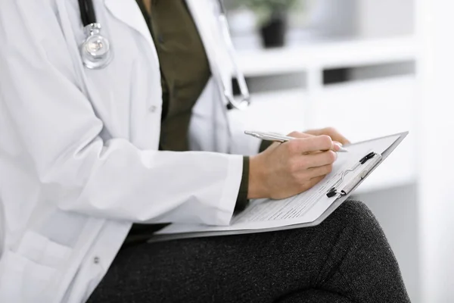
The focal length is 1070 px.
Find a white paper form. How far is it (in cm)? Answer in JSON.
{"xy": [295, 203], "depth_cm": 135.9}
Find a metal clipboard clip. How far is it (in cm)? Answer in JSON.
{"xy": [359, 177], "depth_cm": 129.3}
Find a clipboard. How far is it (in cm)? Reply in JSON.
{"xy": [330, 193], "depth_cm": 129.0}
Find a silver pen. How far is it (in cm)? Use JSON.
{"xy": [277, 138], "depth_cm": 136.5}
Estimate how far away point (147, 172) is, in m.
1.366
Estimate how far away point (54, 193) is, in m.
1.362
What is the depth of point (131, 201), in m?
1.361
